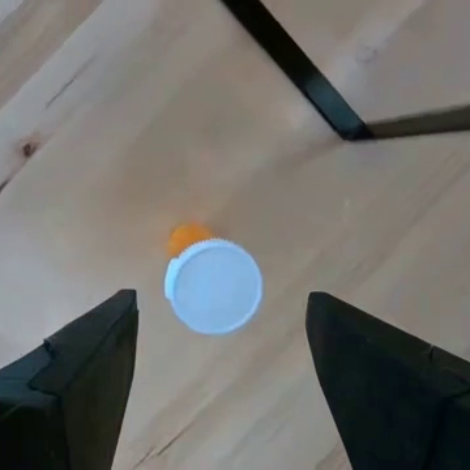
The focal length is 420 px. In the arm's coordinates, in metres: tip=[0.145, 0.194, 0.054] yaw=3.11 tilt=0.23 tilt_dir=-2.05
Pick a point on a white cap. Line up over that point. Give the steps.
White cap: pixel (213, 274)
Going straight down, the gripper lands at: (226, 304)
Offset right in the picture ~ -0.003 m
Offset up in the picture ~ 0.008 m
Picture right, in the arm's axes = (cos(yaw), sin(yaw)) = (cos(3.11), sin(3.11)) = (-1.000, 0.032)
Picture up, in the arm's axes = (-sin(yaw), cos(yaw)) = (-0.032, -1.000)
Move = offset right * picture right + offset up * picture up = -0.003 * (-1.000, 0.032) + 0.008 * (-0.032, -1.000) = (0.003, -0.008) m
New position = tip + move = (0.145, 0.194) + (0.003, -0.008) = (0.148, 0.186) m
Length of the move = sqrt(0.003**2 + (-0.008)**2) = 0.009 m
Lined up before the move (within 0.02 m)? 0.009 < 0.02, so yes
